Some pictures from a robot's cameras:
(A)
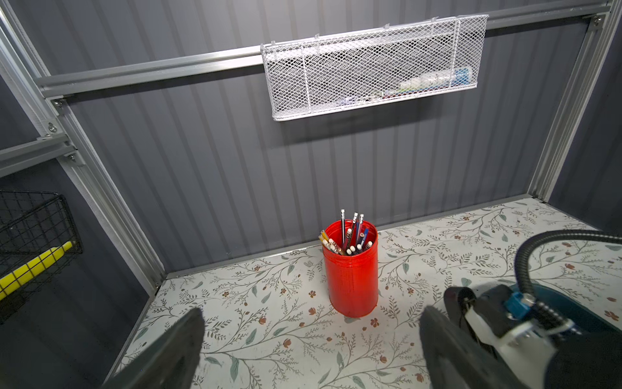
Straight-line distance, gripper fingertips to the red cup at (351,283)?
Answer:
about 32.4 centimeters
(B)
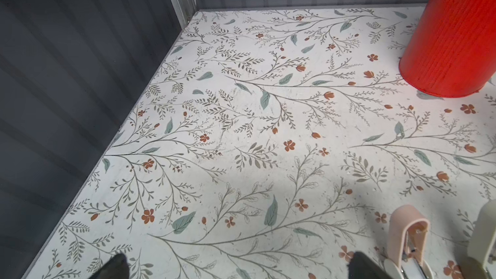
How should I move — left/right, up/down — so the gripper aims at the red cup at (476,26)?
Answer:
right 25.9 centimeters, then up 8.1 centimeters
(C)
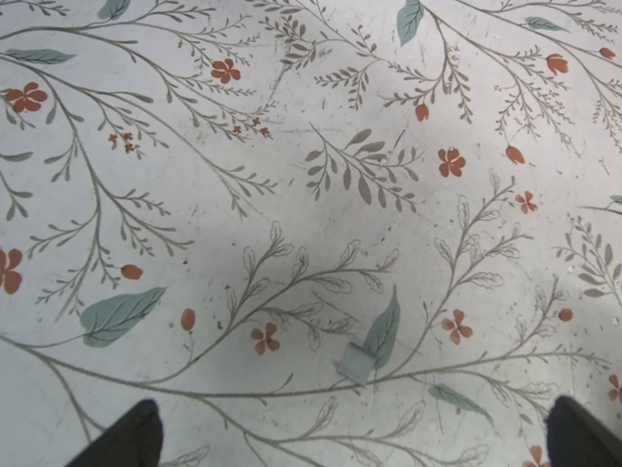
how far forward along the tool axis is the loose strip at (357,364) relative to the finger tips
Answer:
about 6.1 centimeters
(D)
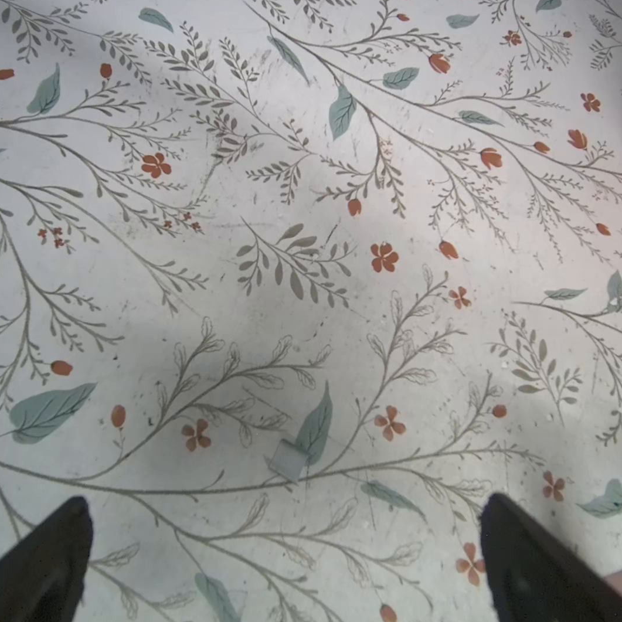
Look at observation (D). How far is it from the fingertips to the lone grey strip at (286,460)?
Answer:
about 7.8 centimeters
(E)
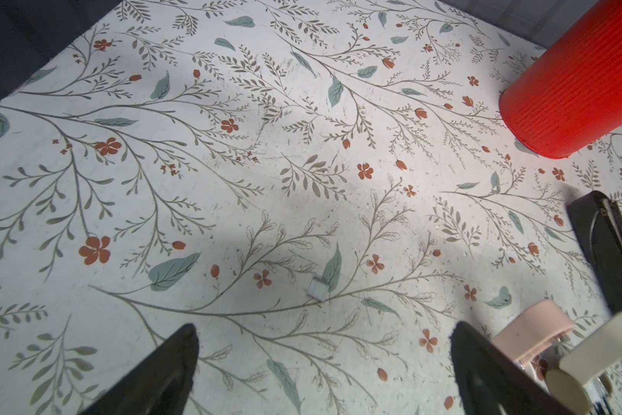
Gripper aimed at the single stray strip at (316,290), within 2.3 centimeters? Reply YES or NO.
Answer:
NO
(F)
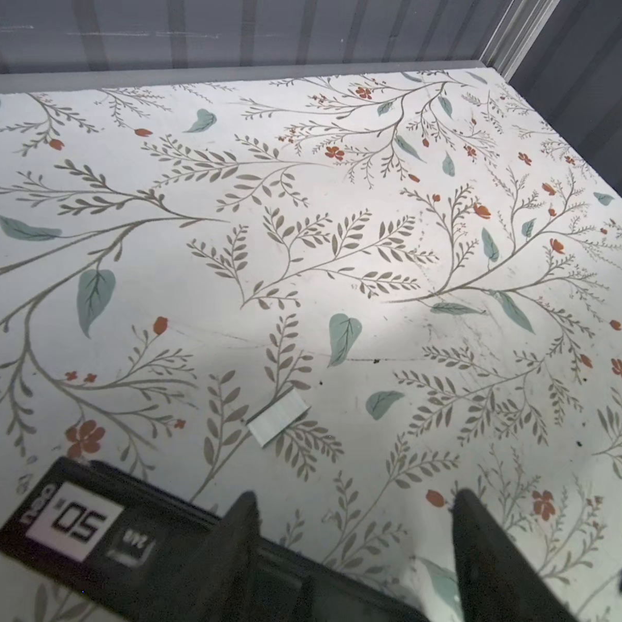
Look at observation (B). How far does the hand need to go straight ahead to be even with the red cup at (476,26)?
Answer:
about 19.9 centimeters
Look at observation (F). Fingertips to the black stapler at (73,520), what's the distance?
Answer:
about 7.6 centimeters
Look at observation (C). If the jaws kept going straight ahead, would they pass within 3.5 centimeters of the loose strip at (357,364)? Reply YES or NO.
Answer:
NO
